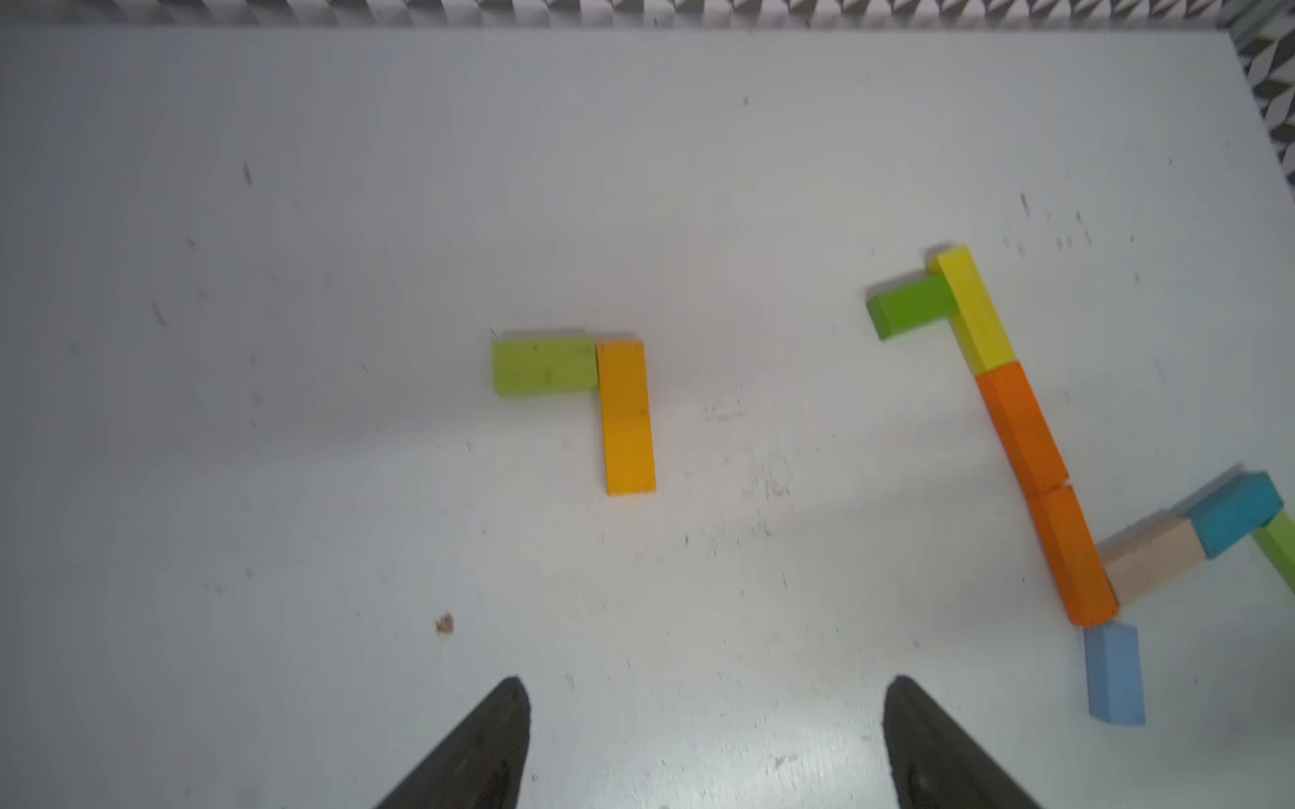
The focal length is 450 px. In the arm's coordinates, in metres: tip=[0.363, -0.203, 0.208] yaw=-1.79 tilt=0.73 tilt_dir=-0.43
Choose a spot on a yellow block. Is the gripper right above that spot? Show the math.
Yellow block: at (622, 366)
Going straight down, the gripper lands at: (626, 595)
Gap right in the picture ≈ -0.006 m
Gap up in the picture ≈ 0.129 m
Picture right, in the arm's axes = (cos(yaw), sin(yaw)) = (cos(-1.79), sin(-1.79)) = (-0.217, -0.976)
Picture up, in the arm's axes = (-sin(yaw), cos(yaw)) = (0.976, -0.217)
Move = gap right × picture right + gap up × picture up = -0.006 × (-0.217, -0.976) + 0.129 × (0.976, -0.217) = (0.127, -0.022) m
Target = tip + move = (0.363, -0.203) + (0.127, -0.022) = (0.490, -0.225) m
Distance to move = √(0.127² + (-0.022)²) = 0.129 m
Lined up (within 0.02 m)? 0.129 ≥ 0.02, so no
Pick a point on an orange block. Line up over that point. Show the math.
Orange block: at (1005, 385)
Going straight down, the gripper lands at: (626, 595)
Gap right in the picture ≈ 0.265 m
Gap up in the picture ≈ 0.132 m
Picture right, in the arm's axes = (cos(yaw), sin(yaw)) = (cos(-1.79), sin(-1.79)) = (-0.217, -0.976)
Picture up, in the arm's axes = (-sin(yaw), cos(yaw)) = (0.976, -0.217)
Move = gap right × picture right + gap up × picture up = 0.265 × (-0.217, -0.976) + 0.132 × (0.976, -0.217) = (0.071, -0.287) m
Target = tip + move = (0.363, -0.203) + (0.071, -0.287) = (0.434, -0.490) m
Distance to move = √(0.071² + (-0.287)²) = 0.296 m
Already lined up (within 0.02 m)? 0.296 ≥ 0.02, so no
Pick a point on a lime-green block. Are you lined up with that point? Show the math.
Lime-green block: at (537, 366)
Going straight down, the gripper lands at: (626, 595)
Gap right in the picture ≈ -0.057 m
Gap up in the picture ≈ 0.124 m
Picture right, in the arm's axes = (cos(yaw), sin(yaw)) = (cos(-1.79), sin(-1.79)) = (-0.217, -0.976)
Picture up, in the arm's axes = (-sin(yaw), cos(yaw)) = (0.976, -0.217)
Move = gap right × picture right + gap up × picture up = -0.057 × (-0.217, -0.976) + 0.124 × (0.976, -0.217) = (0.133, 0.029) m
Target = tip + move = (0.363, -0.203) + (0.133, 0.029) = (0.496, -0.174) m
Distance to move = √(0.133² + 0.029²) = 0.136 m
Lined up (within 0.02 m)? 0.136 ≥ 0.02, so no
